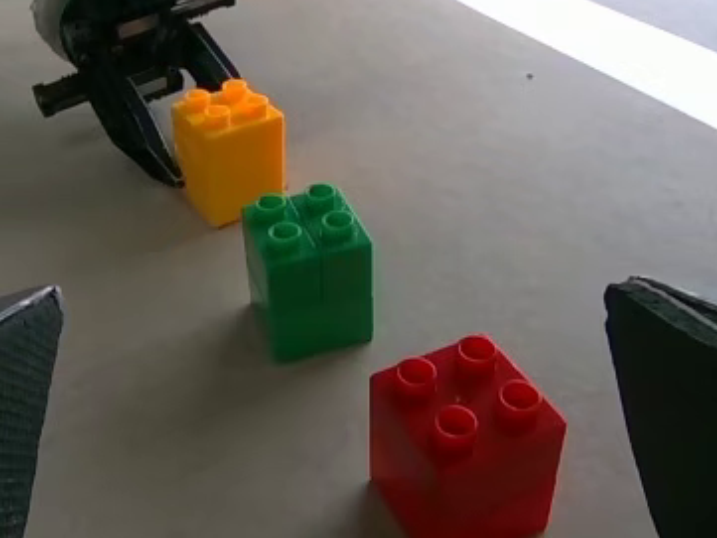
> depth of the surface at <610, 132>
Its depth is about 32.3 centimeters.
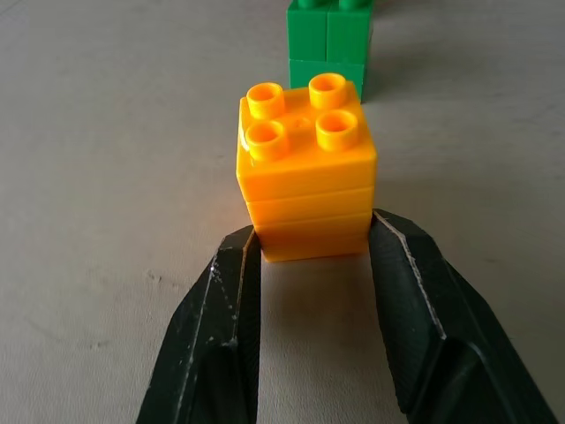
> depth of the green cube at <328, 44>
Its depth is about 13.2 centimeters.
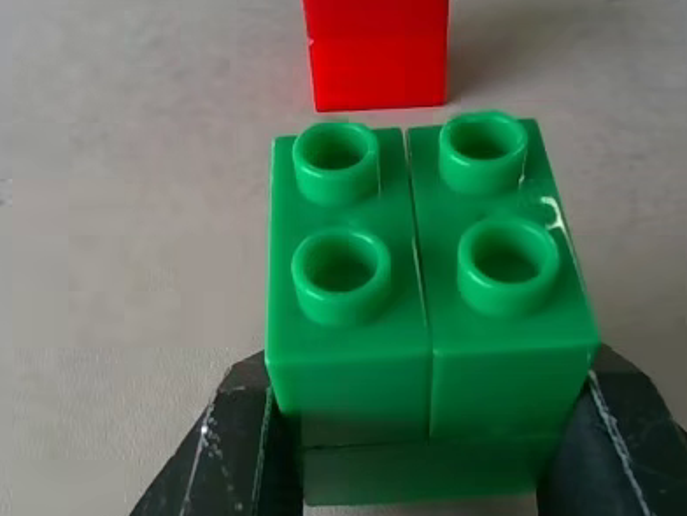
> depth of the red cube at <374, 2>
Its depth is about 15.7 centimeters.
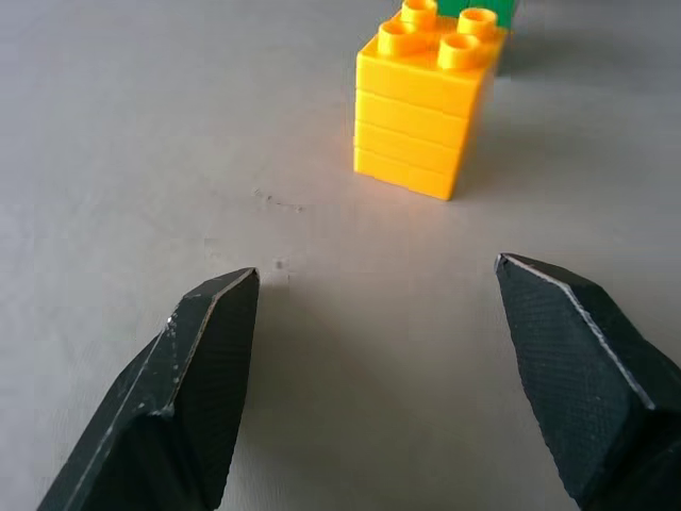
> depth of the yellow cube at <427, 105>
Its depth is about 10.8 centimeters.
